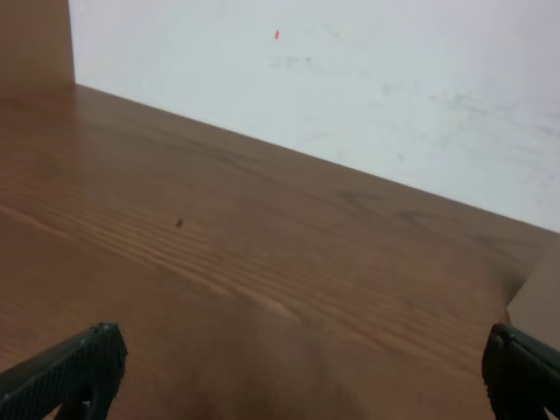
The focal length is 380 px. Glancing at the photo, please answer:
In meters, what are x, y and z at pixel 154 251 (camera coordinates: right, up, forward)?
(-0.118, -0.039, 0.364)

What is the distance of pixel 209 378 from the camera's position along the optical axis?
0.267 m

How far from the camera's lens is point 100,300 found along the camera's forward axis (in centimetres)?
30.6

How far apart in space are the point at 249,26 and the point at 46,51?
0.332 meters

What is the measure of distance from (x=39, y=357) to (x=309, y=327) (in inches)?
10.44

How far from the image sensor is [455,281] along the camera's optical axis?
414 mm

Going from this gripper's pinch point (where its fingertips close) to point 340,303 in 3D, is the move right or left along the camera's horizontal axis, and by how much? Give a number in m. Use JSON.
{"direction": "right", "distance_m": 0.053}

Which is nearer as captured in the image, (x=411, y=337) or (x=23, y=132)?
(x=411, y=337)

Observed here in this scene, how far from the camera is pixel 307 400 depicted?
0.265 metres

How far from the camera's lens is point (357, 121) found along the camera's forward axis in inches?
22.79

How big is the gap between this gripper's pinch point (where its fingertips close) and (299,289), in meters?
0.266

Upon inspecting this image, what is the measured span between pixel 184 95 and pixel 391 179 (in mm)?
370

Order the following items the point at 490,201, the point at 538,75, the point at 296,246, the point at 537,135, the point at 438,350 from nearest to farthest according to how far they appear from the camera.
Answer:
the point at 438,350 < the point at 296,246 < the point at 538,75 < the point at 537,135 < the point at 490,201

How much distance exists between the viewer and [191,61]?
2.006ft

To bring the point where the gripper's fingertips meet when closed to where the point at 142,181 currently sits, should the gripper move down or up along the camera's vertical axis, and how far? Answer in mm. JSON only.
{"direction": "up", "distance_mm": 68}

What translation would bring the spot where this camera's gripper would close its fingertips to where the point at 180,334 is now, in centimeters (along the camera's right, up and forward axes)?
(-8.0, -6.1, 19.8)

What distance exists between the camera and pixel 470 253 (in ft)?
1.533

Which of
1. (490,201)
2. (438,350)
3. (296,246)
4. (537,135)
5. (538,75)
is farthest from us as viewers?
(490,201)

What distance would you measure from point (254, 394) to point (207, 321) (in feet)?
0.235

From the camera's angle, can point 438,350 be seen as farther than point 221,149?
No

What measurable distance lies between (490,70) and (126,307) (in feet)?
1.704

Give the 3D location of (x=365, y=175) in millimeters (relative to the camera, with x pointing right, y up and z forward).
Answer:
(138, 55, 602)

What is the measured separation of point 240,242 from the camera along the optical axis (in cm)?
40.1

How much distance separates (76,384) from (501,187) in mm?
617

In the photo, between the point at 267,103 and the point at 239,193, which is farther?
the point at 267,103

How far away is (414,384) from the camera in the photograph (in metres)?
0.292

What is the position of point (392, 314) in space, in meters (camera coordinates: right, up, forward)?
(0.107, -0.099, 0.353)
